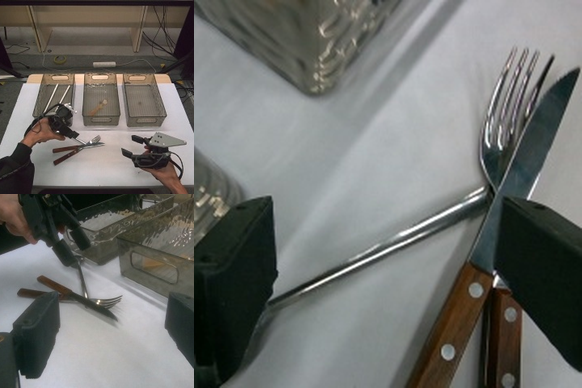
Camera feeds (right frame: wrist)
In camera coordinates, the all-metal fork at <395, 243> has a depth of 16 cm.
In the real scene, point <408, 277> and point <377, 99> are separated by 8 cm, point to point.
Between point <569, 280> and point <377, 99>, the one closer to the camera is point <569, 280>.
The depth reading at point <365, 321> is 15 cm.
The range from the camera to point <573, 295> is 8 cm.
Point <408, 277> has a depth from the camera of 16 cm.
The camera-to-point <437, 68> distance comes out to 17 cm.
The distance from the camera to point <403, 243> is 16 cm.
